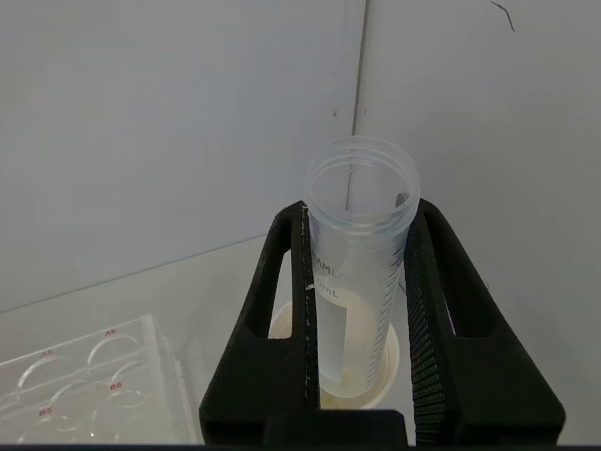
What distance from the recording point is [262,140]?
32.7 centimetres

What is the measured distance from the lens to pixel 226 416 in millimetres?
90

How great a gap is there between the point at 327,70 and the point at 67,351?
26.2 cm

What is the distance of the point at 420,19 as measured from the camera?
232mm

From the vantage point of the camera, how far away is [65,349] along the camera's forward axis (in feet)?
0.879

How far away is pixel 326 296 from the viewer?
16.5 cm

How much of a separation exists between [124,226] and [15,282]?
3.82 inches

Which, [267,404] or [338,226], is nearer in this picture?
[267,404]

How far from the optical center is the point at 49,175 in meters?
0.282

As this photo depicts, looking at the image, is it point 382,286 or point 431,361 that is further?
point 382,286

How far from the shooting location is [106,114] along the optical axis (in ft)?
0.878

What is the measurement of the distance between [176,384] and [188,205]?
140 millimetres

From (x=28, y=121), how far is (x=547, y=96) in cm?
28.3

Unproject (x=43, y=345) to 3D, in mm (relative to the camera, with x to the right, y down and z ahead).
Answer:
(-203, 95, 331)

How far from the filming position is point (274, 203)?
38.3cm

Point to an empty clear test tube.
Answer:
(357, 262)

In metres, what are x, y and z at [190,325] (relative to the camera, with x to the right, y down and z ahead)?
(-0.091, 0.083, 0.343)

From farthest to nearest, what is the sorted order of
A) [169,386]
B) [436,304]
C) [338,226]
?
[169,386], [338,226], [436,304]
